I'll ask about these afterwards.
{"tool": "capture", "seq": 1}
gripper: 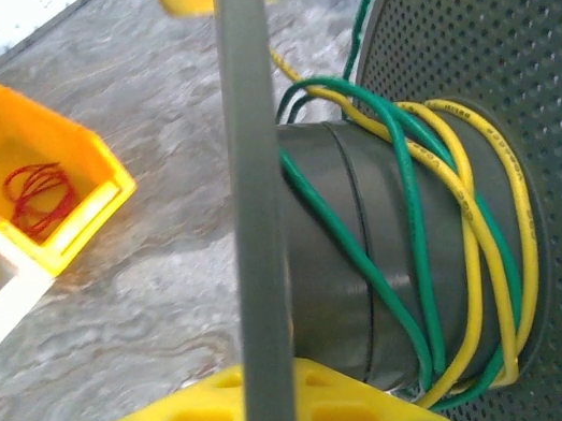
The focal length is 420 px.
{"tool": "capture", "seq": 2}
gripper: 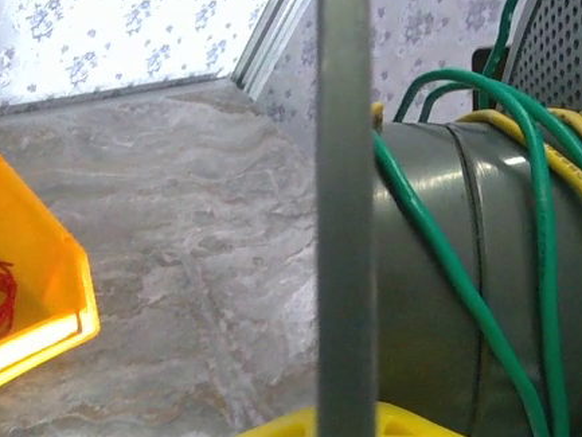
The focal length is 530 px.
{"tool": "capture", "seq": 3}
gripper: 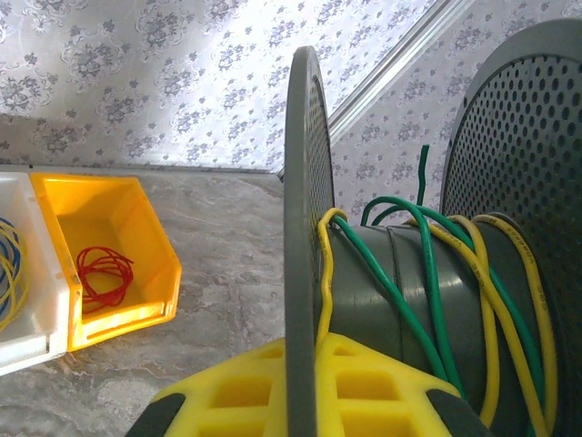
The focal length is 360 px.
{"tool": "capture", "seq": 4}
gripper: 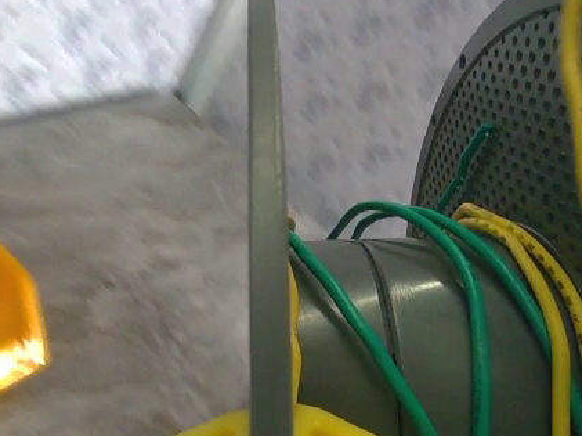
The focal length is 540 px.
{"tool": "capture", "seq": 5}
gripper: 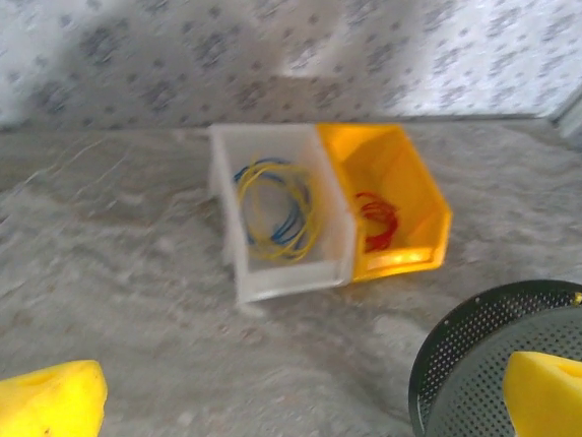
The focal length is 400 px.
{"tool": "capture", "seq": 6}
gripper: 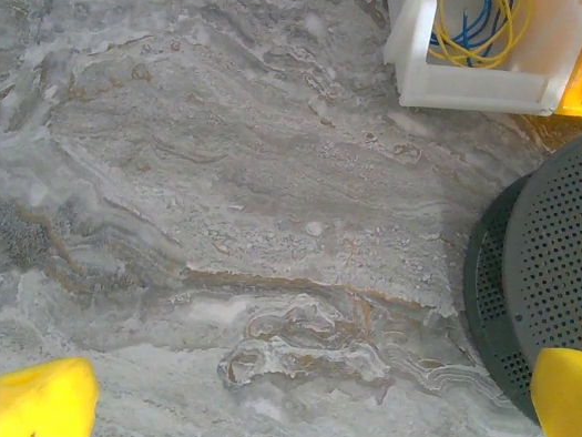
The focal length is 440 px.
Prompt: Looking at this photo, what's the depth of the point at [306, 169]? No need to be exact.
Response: ~307 mm

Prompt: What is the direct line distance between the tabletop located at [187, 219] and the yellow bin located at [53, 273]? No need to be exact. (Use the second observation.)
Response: ~190 mm

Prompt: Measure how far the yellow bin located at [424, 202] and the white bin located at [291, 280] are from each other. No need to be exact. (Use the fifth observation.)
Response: ~191 mm

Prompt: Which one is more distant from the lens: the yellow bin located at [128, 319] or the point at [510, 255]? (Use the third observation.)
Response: The yellow bin located at [128, 319]

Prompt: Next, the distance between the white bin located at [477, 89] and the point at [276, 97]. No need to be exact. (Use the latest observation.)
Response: ~144 mm

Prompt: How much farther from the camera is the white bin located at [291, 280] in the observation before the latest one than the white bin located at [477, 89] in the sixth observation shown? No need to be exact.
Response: 87 mm

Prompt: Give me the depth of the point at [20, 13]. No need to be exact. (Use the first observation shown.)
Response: ~542 mm

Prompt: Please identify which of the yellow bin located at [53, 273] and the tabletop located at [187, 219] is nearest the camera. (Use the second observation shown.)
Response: The yellow bin

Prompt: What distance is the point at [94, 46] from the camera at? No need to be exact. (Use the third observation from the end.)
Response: ~640 mm

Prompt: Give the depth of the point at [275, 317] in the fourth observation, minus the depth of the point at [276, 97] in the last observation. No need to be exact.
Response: -262 mm

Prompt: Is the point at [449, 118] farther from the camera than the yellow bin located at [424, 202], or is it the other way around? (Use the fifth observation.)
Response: The point at [449, 118]

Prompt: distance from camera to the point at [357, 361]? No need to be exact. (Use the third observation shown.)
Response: ~74 mm

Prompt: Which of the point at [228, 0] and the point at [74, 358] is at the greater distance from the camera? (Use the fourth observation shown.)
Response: The point at [228, 0]

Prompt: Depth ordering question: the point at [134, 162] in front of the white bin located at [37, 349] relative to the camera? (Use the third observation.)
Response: No

